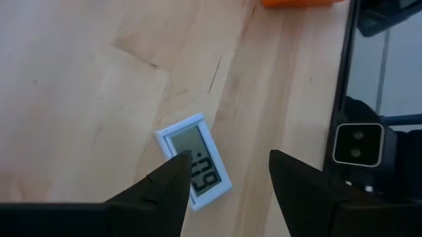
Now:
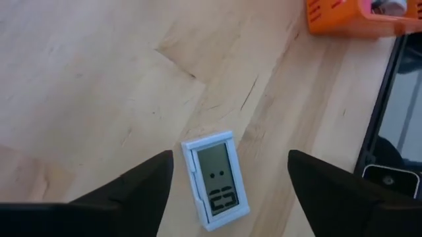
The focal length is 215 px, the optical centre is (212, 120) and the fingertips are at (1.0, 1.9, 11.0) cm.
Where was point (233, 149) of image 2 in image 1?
[206, 130]
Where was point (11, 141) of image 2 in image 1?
out of view
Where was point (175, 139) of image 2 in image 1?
[148, 128]
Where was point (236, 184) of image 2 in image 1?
[215, 163]
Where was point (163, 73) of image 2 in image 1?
[123, 67]
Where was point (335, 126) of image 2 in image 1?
[305, 93]
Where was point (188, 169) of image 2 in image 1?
[164, 154]
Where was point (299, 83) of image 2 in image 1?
[262, 58]
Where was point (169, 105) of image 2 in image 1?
[136, 97]
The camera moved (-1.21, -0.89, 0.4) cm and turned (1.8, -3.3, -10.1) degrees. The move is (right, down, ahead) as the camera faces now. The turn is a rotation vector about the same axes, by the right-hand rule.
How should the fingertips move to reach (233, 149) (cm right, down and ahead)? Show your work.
In image 1: (206, 130)
Lens distortion: small
Without the rotation = (206, 130) rotated by (-1.8, 3.3, 10.1) degrees = (216, 137)
Parallax in x = 216 - 233 = -17 px
Pixels from centre = 216 - 212 = 4 px
Depth = (focal length * move right - pixels from centre * move ahead) / parallax = (215 * (-1.21) - 4 * 0.4) / (-17) = (-260.15 - 1.6) / (-17) = -261.75 / (-17) = 15.4 cm
Right of the camera = (x - centre x) * depth / focal length = (233 - 212) * 15.4 / 215 = 1.5 cm
Down from the camera = (y - centre y) * depth / focal length = (149 - 120) * 15.4 / 215 = 2.1 cm
Offset = (right, down, depth) - fingertips = (1.5, 2.1, 15.4) - (1.0, 1.9, 11.0) = (0.5, 0.2, 4.4) cm
Would the fingertips close on that exact spot? no
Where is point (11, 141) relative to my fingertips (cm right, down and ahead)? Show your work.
In image 1: out of view, so can't triangulate
Depth ≈ 11.5 cm
Right of the camera ≈ -11.0 cm
Down from the camera ≈ 1.2 cm
Offset = (right, down, depth) - fingertips = (-11.0, 1.2, 11.5) - (1.0, 1.9, 11.0) = (-12.0, -0.7, 0.5) cm
Would the fingertips close on that exact spot? no
